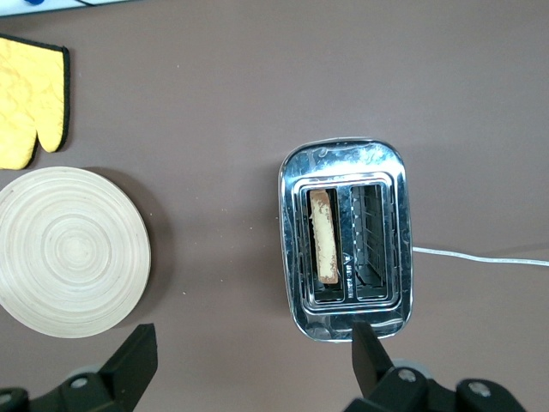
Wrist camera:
farthest of the point at (504,84) and the point at (313,203): the point at (504,84)
the point at (9,240) camera range: 23 inches
range the point at (452,269) to the point at (212,136): 19 inches
true distance the point at (419,52) to the point at (9,240): 31 inches
